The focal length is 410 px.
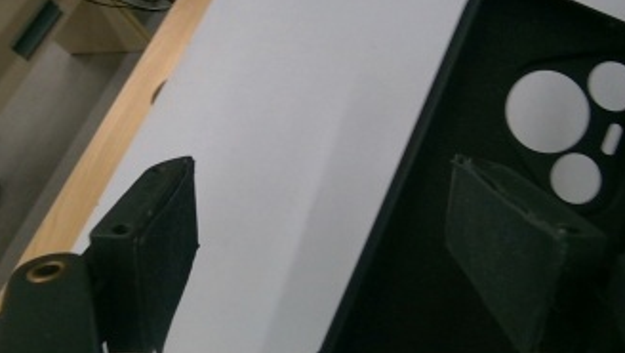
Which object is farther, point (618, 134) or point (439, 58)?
point (439, 58)

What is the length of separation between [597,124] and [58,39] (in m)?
2.151

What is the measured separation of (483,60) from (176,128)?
1.014ft

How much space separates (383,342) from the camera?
0.139 metres

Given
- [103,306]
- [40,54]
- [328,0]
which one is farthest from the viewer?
[40,54]

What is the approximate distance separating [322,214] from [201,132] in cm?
15.2

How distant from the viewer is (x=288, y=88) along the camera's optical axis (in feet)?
1.183

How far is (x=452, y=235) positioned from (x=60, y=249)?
0.408 meters

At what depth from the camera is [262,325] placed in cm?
26.8

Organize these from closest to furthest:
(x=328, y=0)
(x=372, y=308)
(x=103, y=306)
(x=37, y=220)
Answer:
(x=103, y=306) → (x=372, y=308) → (x=328, y=0) → (x=37, y=220)

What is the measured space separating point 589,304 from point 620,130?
0.108 metres

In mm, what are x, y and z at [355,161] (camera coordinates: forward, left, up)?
(302, -30, 11)

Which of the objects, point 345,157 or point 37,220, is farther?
point 37,220

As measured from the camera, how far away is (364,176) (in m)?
0.294

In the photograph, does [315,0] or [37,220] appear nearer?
[315,0]

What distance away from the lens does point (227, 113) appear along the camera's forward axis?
1.222ft

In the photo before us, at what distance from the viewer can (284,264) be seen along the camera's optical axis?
0.283 metres

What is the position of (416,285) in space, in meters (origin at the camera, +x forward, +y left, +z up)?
(0.140, -0.034, -0.035)

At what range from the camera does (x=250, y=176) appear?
328 millimetres

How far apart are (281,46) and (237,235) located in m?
0.189

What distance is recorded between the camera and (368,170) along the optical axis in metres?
0.295

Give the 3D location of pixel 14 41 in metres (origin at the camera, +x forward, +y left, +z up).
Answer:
(1.176, 0.922, 0.418)

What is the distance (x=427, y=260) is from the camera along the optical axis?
5.51 inches
